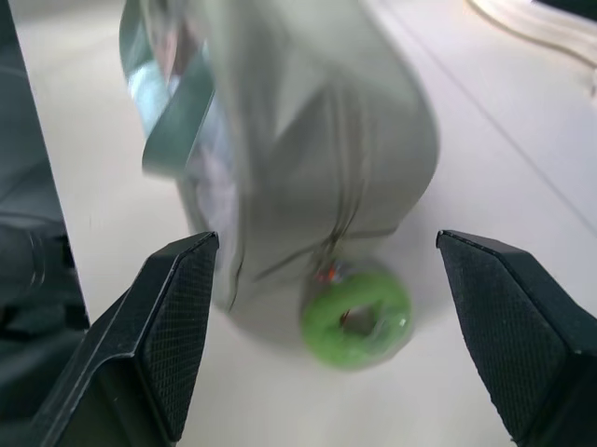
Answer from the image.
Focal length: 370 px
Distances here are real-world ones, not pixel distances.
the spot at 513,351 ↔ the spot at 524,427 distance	1.3 cm
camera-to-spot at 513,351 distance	6.9 cm
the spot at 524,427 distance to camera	6.6 cm
